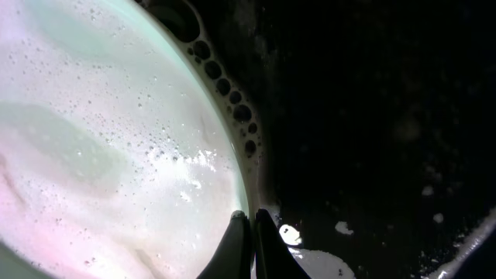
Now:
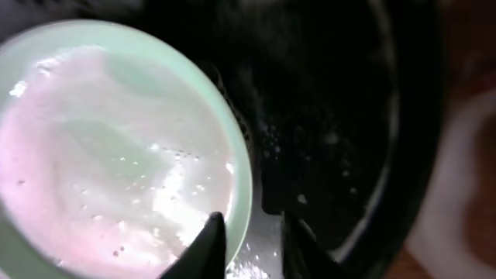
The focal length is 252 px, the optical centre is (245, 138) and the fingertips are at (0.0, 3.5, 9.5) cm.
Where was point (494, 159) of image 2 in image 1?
out of view
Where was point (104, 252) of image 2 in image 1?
[75, 260]
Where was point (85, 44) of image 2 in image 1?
out of view
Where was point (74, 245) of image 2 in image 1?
[45, 248]
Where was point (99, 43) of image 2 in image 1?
out of view
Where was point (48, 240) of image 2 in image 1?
[18, 240]
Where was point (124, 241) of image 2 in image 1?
[93, 251]
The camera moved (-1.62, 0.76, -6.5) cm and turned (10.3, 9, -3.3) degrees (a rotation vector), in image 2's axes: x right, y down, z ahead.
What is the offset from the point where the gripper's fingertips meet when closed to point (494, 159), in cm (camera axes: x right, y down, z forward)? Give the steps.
Same point in image 1: out of view, so can't triangulate
Depth ≈ 15.1 cm
Right of the camera ≈ 15.1 cm
Down from the camera ≈ 1.3 cm
Offset = (right, down, depth) - fingertips = (15.1, 1.3, 15.1) - (0.0, 3.5, 9.5) = (15.1, -2.2, 5.6) cm
Between the fingers? no
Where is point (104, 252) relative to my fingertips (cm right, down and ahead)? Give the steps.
Same point in image 1: (75, 260)
Lens distortion: small
Corrected for the turn = (75, 260) rotated by (-10.3, -9, 3.3) degrees = (-28, 332)
Shift in x = -28 - 104 = -132 px
Pixels from centre = -28 - 245 = -273 px
Depth = (focal length * move right - pixels from centre * move ahead) / shift = (252 * (-1.62) - (-273) * (-6.5)) / (-132) = (-408.24 - 1774.5) / (-132) = -2182.74 / (-132) = 16.5 cm
Right of the camera ≈ -9.4 cm
Down from the camera ≈ 7.5 cm
Offset = (right, down, depth) - fingertips = (-9.4, 7.5, 16.5) - (0.0, 3.5, 9.5) = (-9.4, 4.0, 7.0) cm
Between the fingers? no
